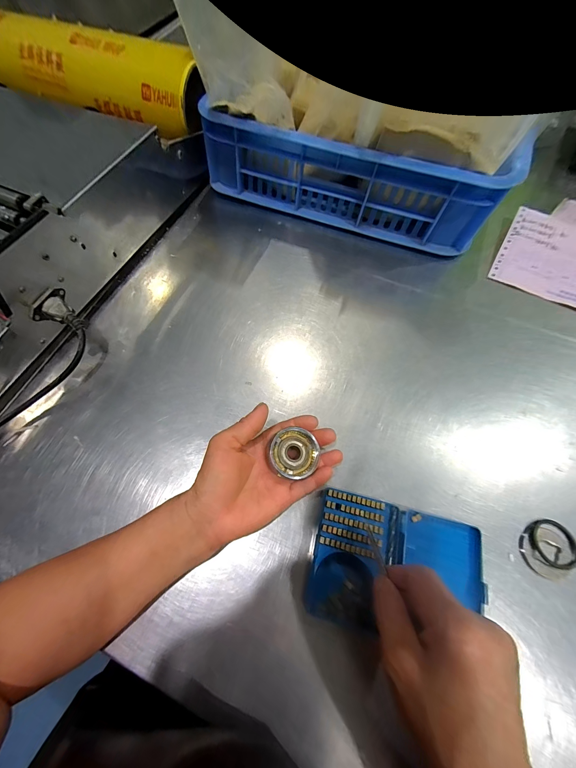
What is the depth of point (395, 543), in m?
0.24
